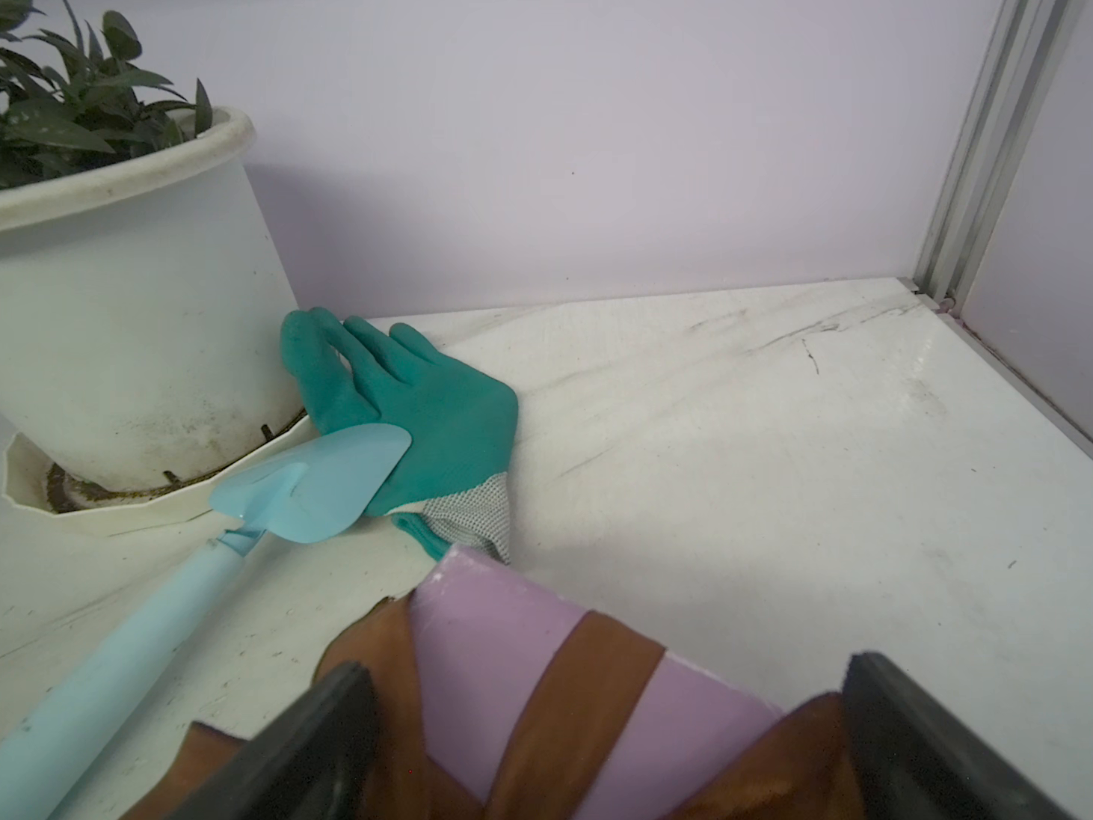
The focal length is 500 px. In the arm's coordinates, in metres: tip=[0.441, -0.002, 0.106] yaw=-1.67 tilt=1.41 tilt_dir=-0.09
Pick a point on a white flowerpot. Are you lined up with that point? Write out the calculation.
White flowerpot: at (96, 291)
Where the gripper would land if it went straight down: (607, 705)
Gap right in the picture ≈ -0.204 m
Gap up in the picture ≈ 0.135 m
Picture right, in the arm's axes = (cos(yaw), sin(yaw)) = (cos(-1.67), sin(-1.67)) = (-0.099, -0.995)
Picture up, in the arm's axes = (-sin(yaw), cos(yaw)) = (0.995, -0.099)
Move = gap right × picture right + gap up × picture up = -0.204 × (-0.099, -0.995) + 0.135 × (0.995, -0.099) = (0.155, 0.190) m
New position = tip + move = (0.441, -0.002) + (0.155, 0.190) = (0.596, 0.188) m
Distance to move = √(0.155² + 0.190²) = 0.245 m
Lined up (within 0.02 m)? 0.245 ≥ 0.02, so no
